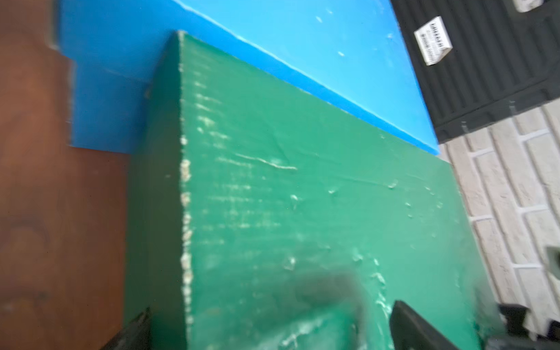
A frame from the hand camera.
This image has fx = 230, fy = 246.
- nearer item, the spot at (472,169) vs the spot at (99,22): the spot at (99,22)
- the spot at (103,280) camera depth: 14 centimeters
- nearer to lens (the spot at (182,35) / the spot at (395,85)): the spot at (182,35)
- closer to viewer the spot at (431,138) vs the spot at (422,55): the spot at (431,138)
